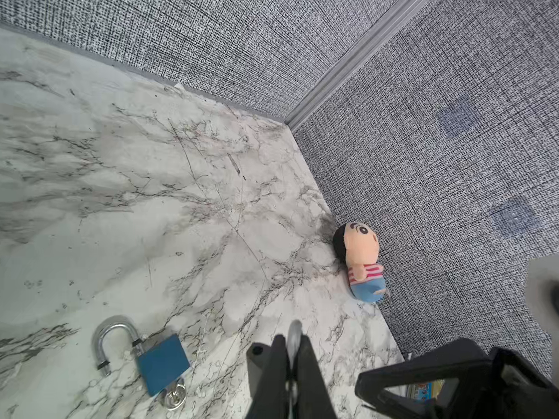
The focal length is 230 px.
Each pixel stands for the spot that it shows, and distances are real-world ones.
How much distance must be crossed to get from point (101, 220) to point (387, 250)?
0.624 m

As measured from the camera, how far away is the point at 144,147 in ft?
1.084

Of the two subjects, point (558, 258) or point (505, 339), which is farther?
point (505, 339)

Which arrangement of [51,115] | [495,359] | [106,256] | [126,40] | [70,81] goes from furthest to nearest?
[126,40] > [70,81] > [51,115] > [106,256] > [495,359]

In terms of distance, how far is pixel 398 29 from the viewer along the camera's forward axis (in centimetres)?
57.4

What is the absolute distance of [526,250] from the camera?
1.537ft

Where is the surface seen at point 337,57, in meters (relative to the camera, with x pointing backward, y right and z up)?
(-0.626, 0.156, 0.377)

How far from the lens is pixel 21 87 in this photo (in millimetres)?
262

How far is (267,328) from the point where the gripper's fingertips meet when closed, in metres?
0.261

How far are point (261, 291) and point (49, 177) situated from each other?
270 millimetres

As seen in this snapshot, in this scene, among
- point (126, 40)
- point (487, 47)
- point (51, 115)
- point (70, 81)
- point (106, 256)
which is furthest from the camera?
point (487, 47)

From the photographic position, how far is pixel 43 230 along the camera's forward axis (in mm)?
218

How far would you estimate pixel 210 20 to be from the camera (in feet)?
1.354

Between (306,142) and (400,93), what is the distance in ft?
0.926

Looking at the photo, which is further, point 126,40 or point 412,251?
point 412,251

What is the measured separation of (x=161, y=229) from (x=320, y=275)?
1.030 feet

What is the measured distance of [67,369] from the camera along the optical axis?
18.8 centimetres

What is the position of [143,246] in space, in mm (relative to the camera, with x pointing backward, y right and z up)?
(-269, -151, -40)

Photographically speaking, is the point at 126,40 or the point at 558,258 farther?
the point at 126,40

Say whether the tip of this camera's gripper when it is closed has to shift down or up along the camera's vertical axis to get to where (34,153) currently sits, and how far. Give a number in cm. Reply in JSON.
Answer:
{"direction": "up", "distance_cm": 10.4}

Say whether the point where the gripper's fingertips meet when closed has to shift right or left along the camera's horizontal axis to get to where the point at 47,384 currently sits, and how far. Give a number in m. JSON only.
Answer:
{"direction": "left", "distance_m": 0.174}

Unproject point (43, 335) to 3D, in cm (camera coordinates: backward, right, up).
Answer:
(-18.9, -18.3, -9.2)

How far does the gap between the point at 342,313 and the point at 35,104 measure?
1.751 feet

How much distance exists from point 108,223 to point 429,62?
2.277ft

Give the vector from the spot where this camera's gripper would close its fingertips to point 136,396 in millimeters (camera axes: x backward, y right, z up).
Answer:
(-114, -128, -100)

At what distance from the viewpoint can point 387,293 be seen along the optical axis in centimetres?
64.6

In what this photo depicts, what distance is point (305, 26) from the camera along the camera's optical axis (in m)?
0.509
